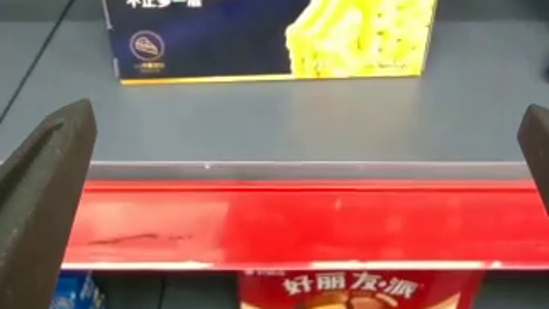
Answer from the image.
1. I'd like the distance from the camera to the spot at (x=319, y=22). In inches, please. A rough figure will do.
I'd say 10 inches.
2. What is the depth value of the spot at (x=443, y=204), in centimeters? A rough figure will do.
23 centimeters from the camera.
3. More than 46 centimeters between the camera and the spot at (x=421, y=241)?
no
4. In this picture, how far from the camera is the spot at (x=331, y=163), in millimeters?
I'd say 238 millimeters.
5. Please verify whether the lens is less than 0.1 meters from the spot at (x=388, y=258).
no
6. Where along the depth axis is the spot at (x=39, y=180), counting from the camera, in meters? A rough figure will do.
About 0.09 meters from the camera.
